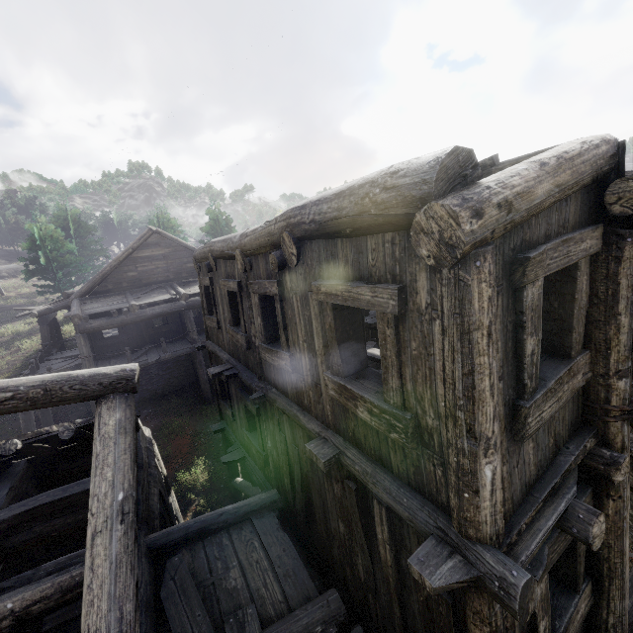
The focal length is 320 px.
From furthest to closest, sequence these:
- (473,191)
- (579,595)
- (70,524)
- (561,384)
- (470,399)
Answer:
(70,524)
(579,595)
(561,384)
(470,399)
(473,191)

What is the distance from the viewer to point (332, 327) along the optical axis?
3.53 metres

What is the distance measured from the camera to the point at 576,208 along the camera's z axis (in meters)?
2.81

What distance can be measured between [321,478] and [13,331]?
35235 millimetres

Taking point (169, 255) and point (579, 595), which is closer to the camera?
point (579, 595)

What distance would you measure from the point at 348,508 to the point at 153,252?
17096 mm

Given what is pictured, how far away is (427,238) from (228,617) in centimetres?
500

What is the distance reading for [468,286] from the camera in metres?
2.14

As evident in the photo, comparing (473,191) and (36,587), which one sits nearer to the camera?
(473,191)

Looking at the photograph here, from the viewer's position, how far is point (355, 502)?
378 cm

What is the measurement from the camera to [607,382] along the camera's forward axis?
129 inches

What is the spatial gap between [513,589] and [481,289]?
2077 millimetres

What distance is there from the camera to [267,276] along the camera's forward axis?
5.07 meters

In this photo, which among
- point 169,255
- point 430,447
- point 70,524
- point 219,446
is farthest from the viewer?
point 169,255

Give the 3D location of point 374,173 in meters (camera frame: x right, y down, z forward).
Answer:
(0.50, -1.25, 2.76)

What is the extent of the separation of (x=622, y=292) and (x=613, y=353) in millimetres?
626

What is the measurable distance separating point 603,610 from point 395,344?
4.46 m

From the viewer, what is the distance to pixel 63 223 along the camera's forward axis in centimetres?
3744

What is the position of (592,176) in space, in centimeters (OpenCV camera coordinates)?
(241, -122, 275)

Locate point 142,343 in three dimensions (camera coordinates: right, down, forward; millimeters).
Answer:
(-9298, 1457, 16953)

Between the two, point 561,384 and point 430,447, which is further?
point 561,384

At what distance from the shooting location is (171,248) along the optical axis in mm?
17672

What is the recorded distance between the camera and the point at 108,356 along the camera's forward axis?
52.9 ft
